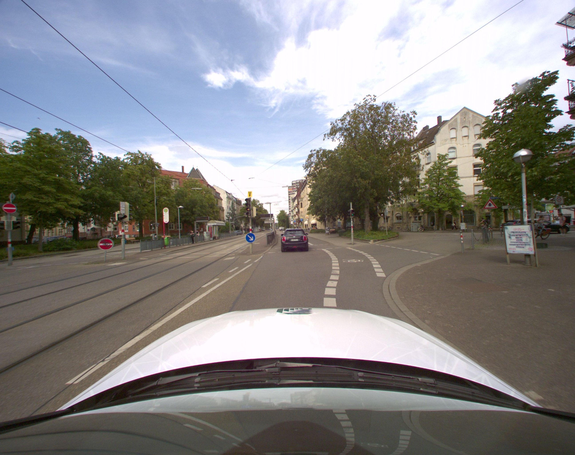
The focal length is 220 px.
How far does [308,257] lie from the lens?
10526 mm

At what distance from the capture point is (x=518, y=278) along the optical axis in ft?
17.3

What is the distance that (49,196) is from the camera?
1899 centimetres

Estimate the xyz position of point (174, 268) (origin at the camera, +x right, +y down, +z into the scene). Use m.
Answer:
(-4.97, 1.77, 9.12)

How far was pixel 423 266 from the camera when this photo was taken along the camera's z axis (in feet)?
25.3

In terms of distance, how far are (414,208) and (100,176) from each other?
52.3m

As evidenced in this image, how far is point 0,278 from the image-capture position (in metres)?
8.62

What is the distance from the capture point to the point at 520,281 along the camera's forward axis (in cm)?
507

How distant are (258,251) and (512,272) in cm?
1134

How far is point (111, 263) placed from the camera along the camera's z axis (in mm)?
11495

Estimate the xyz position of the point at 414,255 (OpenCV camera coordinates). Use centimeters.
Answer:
(582, 135, 1018)

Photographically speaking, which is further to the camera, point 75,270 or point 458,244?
point 458,244

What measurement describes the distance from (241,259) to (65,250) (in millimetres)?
22238

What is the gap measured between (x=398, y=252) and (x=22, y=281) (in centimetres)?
1568

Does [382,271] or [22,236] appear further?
[22,236]

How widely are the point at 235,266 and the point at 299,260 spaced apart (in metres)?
2.84

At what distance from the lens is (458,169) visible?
3723cm

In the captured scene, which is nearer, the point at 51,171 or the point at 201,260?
the point at 201,260

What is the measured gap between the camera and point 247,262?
32.3 feet

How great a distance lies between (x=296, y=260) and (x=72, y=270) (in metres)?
10.0

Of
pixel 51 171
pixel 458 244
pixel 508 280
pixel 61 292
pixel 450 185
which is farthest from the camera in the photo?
pixel 450 185

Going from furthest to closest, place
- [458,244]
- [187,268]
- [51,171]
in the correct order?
[51,171] → [458,244] → [187,268]

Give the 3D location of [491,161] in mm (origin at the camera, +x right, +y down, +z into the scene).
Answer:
(10046, -3187, 10804)
